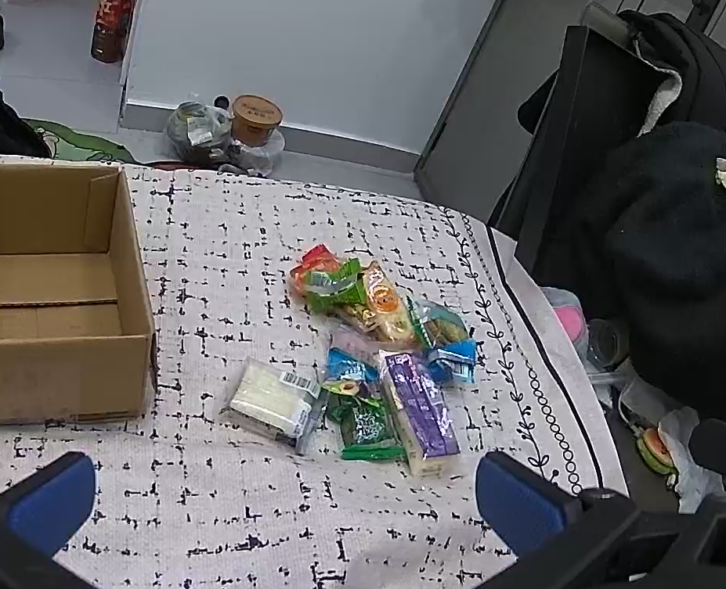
measured distance the spot at pixel (571, 177) to the spot at pixel (349, 282) (m)	0.31
depth at the spot at pixel (443, 437) (m)	0.48
camera-to-spot at pixel (101, 464) distance (m)	0.36
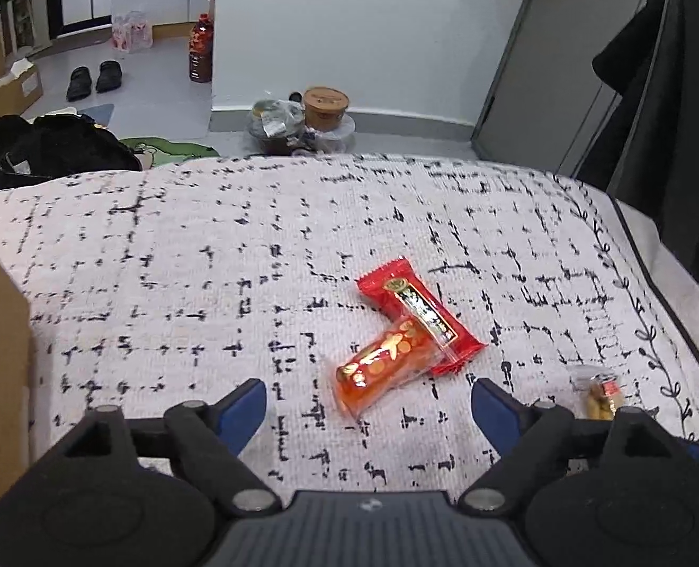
measured distance the spot at pixel (297, 251) to the spot at pixel (159, 243) (m)	0.09
depth at the spot at pixel (478, 289) (m)	0.22
camera-to-spot at pixel (297, 251) distance (m)	0.24
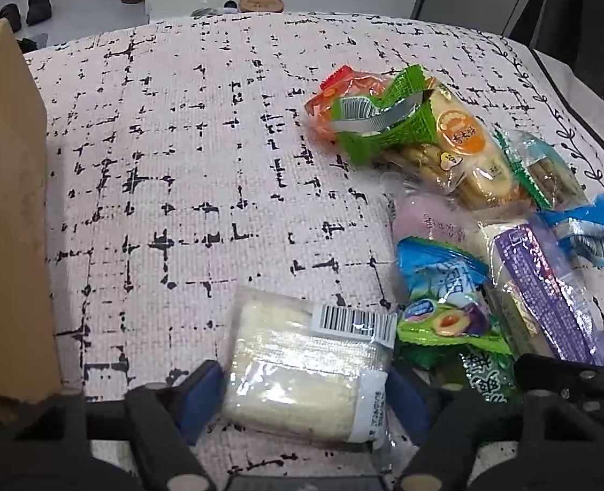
measured distance the spot at pixel (298, 401) to the spot at pixel (409, 329) (m)	0.05
depth at the spot at pixel (483, 241) (m)	0.19
camera-to-spot at pixel (145, 468) distance (m)	0.06
